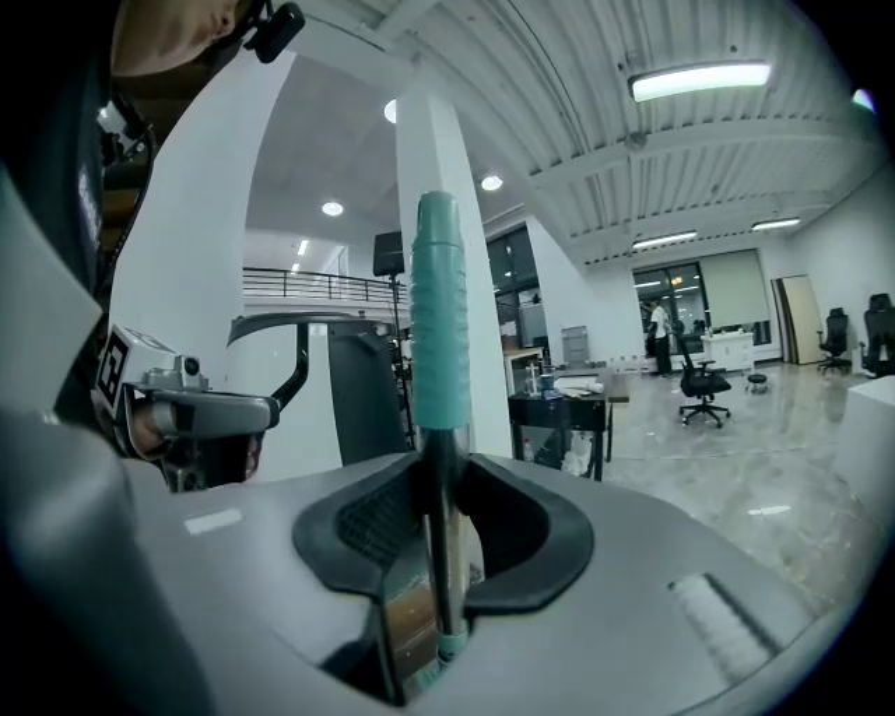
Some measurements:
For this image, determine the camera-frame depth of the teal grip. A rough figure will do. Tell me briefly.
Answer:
Estimated at 9 cm.
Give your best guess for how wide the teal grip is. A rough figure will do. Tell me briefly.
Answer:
Close to 2 cm.
